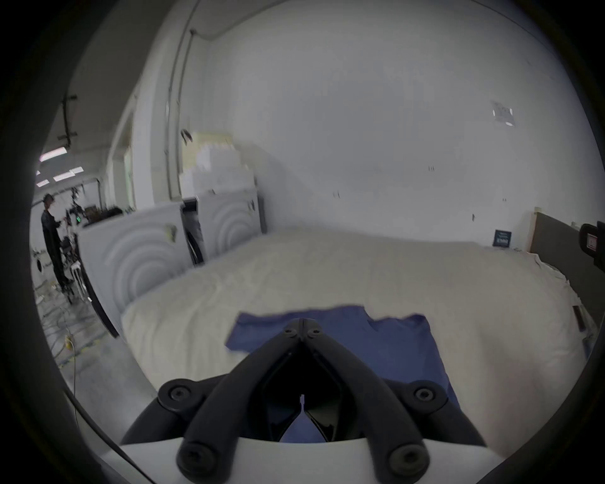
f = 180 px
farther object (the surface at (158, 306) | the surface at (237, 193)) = the surface at (237, 193)
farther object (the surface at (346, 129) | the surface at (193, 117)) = the surface at (193, 117)
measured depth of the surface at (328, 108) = 102 cm
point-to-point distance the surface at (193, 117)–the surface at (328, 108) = 149 cm
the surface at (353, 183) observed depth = 114 cm
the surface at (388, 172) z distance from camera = 101 cm
